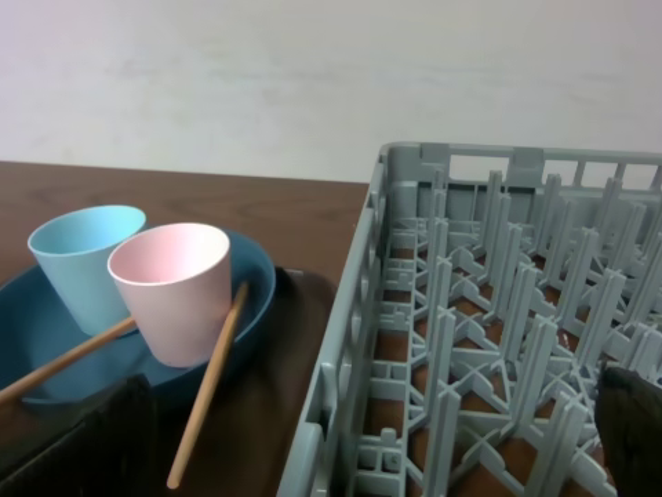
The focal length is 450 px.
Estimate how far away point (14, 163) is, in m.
0.69
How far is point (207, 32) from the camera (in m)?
0.56
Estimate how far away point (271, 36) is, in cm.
54.9
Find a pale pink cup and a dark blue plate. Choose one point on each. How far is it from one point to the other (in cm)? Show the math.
Pale pink cup: pixel (171, 262), depth ≈ 32.9 cm
Dark blue plate: pixel (21, 332), depth ≈ 32.1 cm
Difference in the image plane ≈ 11.8 cm
Depth difference = 32.9 − 32.1 = 0.8 cm
Distance = √(difference in the image plane² + depth difference²) = √(11.8² + 0.8²) = 11.8 cm
